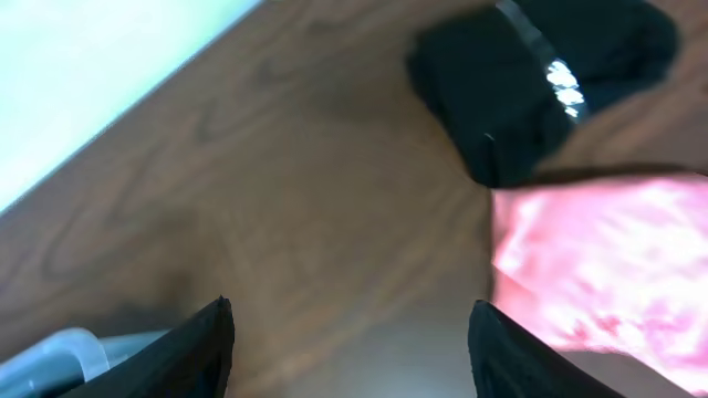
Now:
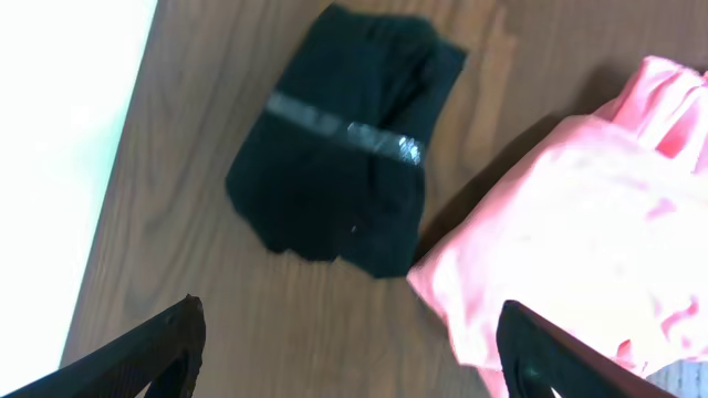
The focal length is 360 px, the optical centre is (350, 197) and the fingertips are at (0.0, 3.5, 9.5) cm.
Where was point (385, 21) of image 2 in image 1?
[649, 9]
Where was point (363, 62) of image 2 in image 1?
[608, 26]
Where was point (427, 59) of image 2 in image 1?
[655, 58]
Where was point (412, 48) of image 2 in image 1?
[653, 43]
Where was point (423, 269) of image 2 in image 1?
[516, 193]
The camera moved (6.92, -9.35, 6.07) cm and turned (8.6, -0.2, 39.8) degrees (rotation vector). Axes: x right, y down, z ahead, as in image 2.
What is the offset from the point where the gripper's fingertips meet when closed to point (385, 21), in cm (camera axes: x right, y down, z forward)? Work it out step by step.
Same point in image 1: (649, 9)
Lens distortion: small
Without the rotation = (649, 9) rotated by (-8.6, 0.2, -39.8) degrees = (467, -61)
Shift in x = 467 − 385 = 82 px
Pixels from centre = 467 − 350 = 117 px
Depth = (focal length × move right − pixels from centre × move ahead) / shift = (360 × 6.92 − 117 × 6.07) / 82 = (2491.2 − 710.19) / 82 = 1781.01 / 82 = 21.7 cm
Right of the camera = (x − centre x) × depth / focal length = (385 − 350) × 21.7 / 360 = 2.1 cm
Down from the camera = (y − centre y) × depth / focal length = (21 − 197) × 21.7 / 360 = -10.6 cm
Offset = (right, down, depth) − fingertips = (2.1, -10.6, 21.7) − (0.0, 3.5, 9.5) = (2.1, -14.1, 12.2) cm
Is that point where the fingertips would close? no
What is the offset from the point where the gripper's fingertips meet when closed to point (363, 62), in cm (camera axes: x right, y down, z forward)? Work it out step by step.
Same point in image 1: (608, 26)
Lens distortion: small
Without the rotation = (608, 26) rotated by (-8.6, 0.2, -39.8) degrees = (450, -28)
Shift in y = -28 − 62 = -90 px
Pixels from centre = -28 − 197 = -225 px
Depth = (focal length × move down − pixels from centre × move ahead) / shift = (360 × (-9.35) − (-225) × 6.07) / (-90) = (-3366 − (-1365.75)) / (-90) = -2000.25 / (-90) = 22.2 cm
Right of the camera = (x − centre x) × depth / focal length = (363 − 350) × 22.2 / 360 = 0.8 cm
Down from the camera = (y − centre y) × depth / focal length = (62 − 197) × 22.2 / 360 = -8.3 cm
Offset = (right, down, depth) − fingertips = (0.8, -8.3, 22.2) − (0.0, 3.5, 9.5) = (0.8, -11.8, 12.7) cm
Is that point where the fingertips would close? no
